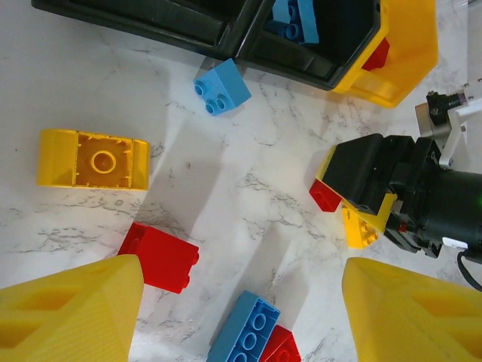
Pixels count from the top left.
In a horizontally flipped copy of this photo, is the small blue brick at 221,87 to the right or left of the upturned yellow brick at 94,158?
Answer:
left
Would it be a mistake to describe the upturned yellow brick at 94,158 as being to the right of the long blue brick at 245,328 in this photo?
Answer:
yes
